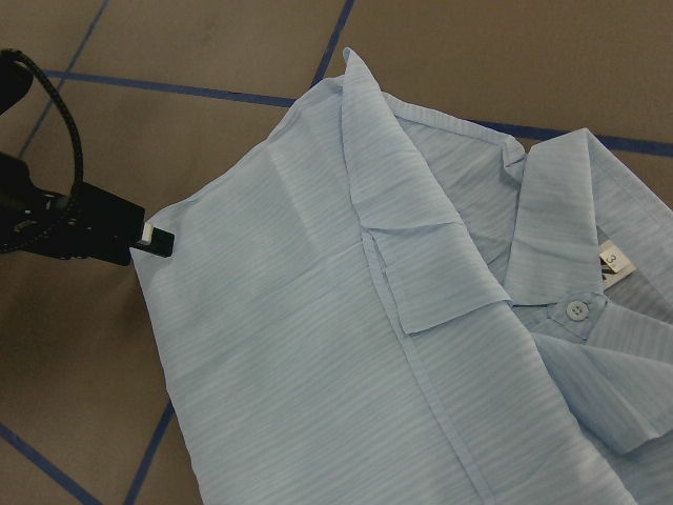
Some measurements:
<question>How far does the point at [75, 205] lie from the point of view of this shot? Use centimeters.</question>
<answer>34.2 centimeters</answer>
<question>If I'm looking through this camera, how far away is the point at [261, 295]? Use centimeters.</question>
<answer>40.2 centimeters</answer>
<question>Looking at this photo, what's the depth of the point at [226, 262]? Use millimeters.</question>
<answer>427 millimeters</answer>
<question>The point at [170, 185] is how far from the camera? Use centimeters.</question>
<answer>48.8 centimeters</answer>
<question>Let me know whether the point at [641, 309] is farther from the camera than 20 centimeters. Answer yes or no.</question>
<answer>Yes</answer>
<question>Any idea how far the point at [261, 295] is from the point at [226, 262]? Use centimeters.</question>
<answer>5.0 centimeters</answer>
